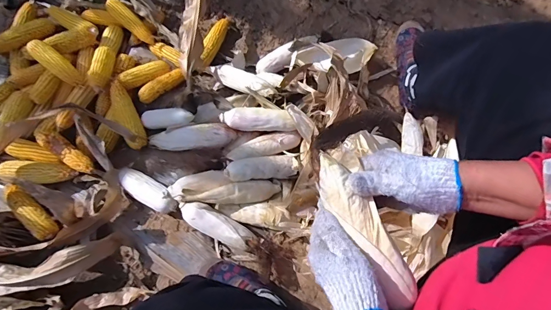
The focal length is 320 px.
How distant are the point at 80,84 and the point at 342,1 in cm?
74.9

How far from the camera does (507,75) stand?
0.422m

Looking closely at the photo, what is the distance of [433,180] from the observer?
352 millimetres

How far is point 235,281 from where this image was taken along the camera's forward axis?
67.8 centimetres

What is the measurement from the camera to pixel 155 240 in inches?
30.50

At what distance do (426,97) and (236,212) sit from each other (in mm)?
486

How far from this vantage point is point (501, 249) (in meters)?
0.292

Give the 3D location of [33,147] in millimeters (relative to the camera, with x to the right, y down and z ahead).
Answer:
(-636, -19, 851)

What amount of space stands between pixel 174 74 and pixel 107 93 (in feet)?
0.608

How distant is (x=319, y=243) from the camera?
0.372 m

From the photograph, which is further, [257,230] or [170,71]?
[170,71]

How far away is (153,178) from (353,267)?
25.43 inches

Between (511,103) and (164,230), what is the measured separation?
0.725 metres

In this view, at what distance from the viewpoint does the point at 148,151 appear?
86.7 cm

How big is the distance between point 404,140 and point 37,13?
1.200 meters

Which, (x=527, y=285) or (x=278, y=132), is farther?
(x=278, y=132)

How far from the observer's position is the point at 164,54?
956 millimetres

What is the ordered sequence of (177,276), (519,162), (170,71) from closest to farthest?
(519,162), (177,276), (170,71)

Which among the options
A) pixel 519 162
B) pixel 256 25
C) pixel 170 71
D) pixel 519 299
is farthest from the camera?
pixel 256 25

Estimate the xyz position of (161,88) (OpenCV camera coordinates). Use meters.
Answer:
(-0.313, -0.182, 0.890)

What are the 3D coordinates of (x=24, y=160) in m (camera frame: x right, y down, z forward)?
(-0.648, 0.015, 0.838)

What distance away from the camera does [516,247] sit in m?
0.290
